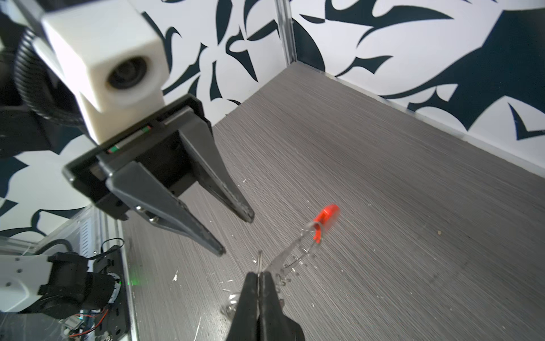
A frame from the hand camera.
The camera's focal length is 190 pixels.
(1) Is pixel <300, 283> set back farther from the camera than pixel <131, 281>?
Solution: No
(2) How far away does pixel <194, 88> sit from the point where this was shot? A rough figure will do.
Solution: 59 cm
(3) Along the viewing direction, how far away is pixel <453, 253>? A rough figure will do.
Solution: 29 cm
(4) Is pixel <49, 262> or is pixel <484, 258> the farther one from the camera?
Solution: Pixel <49, 262>
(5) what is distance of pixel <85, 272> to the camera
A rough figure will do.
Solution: 36 cm
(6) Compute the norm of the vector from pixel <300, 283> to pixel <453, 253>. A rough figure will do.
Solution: 24 cm
